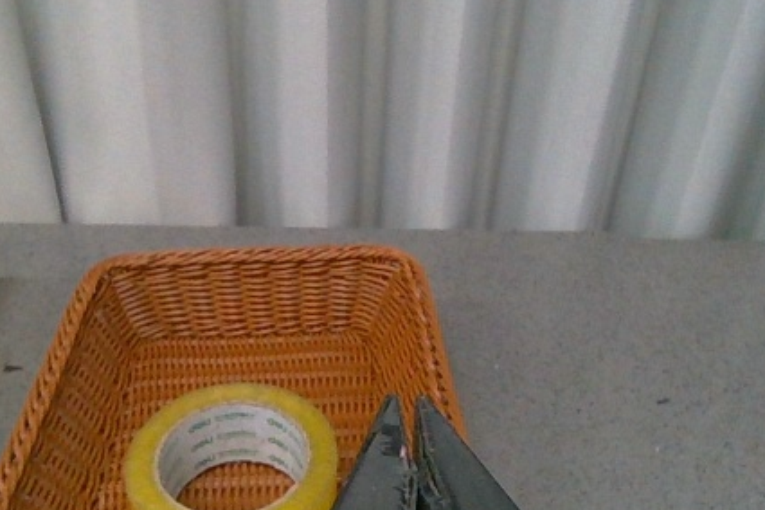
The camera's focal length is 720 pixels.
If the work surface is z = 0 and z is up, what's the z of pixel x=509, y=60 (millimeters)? 155 mm
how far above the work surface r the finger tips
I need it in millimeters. 272 mm
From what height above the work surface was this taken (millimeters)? 343 mm
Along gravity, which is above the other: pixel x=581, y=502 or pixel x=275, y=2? pixel x=275, y=2
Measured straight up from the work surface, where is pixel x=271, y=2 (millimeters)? 207 mm
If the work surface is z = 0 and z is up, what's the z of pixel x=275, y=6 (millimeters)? 204 mm
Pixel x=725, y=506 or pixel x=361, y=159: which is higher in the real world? pixel x=361, y=159
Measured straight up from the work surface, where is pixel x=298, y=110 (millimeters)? 115 mm
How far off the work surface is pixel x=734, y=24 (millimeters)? 199 mm
